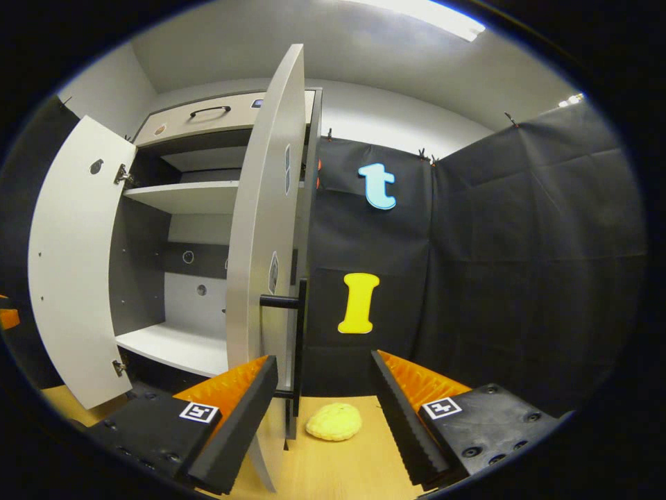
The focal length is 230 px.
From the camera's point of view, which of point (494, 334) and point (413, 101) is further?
point (413, 101)

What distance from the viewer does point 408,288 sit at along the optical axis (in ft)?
3.195

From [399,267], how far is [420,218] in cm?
29.6

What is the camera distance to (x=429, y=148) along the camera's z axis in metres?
1.323

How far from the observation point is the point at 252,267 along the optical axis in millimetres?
121

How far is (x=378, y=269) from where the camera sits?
97.0 cm

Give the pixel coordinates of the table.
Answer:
(343, 465)

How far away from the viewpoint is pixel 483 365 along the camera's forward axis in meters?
0.639

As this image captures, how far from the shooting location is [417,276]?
3.225 ft

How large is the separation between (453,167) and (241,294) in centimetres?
121.2

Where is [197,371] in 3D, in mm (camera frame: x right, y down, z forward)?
(-287, 297, 344)

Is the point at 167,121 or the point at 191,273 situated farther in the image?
the point at 191,273

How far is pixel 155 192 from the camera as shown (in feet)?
1.279

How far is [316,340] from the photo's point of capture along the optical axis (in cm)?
91.9

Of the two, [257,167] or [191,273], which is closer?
[257,167]

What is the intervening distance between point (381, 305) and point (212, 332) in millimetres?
705

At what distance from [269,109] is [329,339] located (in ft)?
3.221

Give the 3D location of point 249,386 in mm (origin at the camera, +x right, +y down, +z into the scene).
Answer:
(-42, 81, 89)
